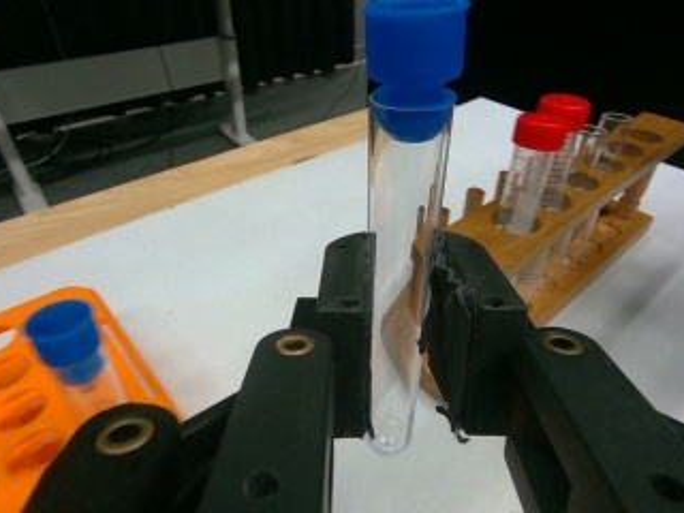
Q1. Suppose the blue cap at pixel (58, 328) and the blue-capped test tube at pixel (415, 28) swapped spots. In the image, which side of the blue-capped test tube would the blue cap at pixel (58, 328) then be on: left or right?
Options: right | left
A1. right

Q2. If the gripper ignored the item closer to the image's bottom edge, which of the blue cap at pixel (58, 328) or the blue-capped test tube would it pick?
Options: the blue cap | the blue-capped test tube
A2. the blue-capped test tube

Q3. If the goal is to get the blue cap at pixel (58, 328) farther from the photo's vertical midline, should I tap its left or right side?
Options: right | left
A3. right

Q4. If the camera moved only as far as the blue-capped test tube is away, would it still fall short of the blue cap at pixel (58, 328)?
Options: yes | no
A4. yes

Q5. Suppose the lens is sharp at the distance of the blue-capped test tube. Is the blue cap at pixel (58, 328) blurry from being behind the focus or in front of the focus?
Options: in front of the focus | behind the focus
A5. behind the focus

